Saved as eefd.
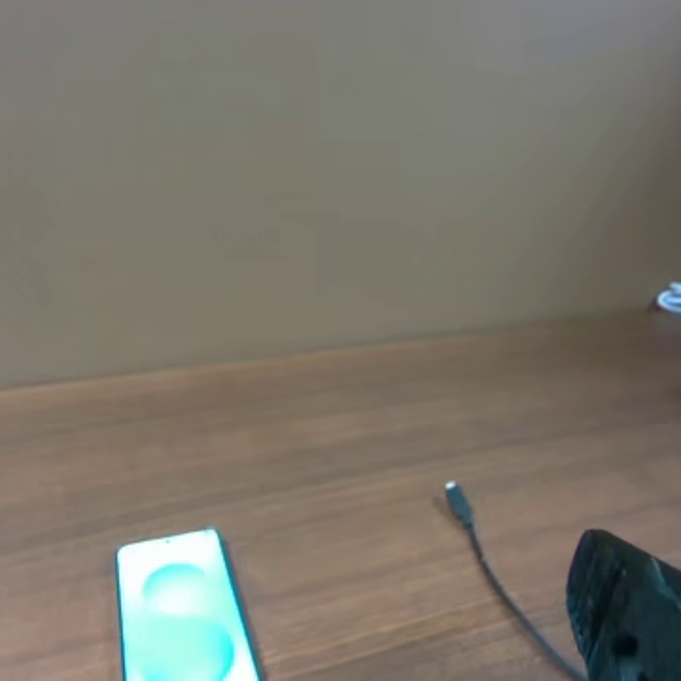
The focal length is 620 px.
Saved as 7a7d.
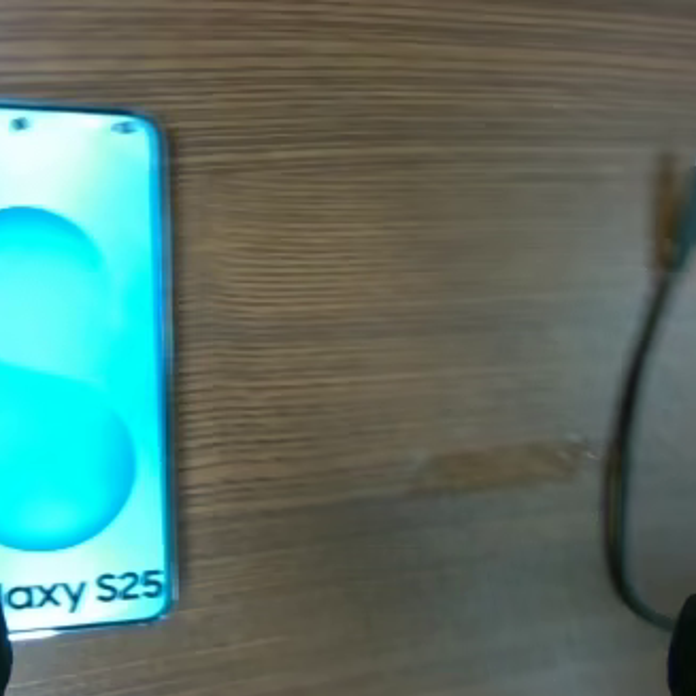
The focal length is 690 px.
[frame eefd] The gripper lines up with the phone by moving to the left.
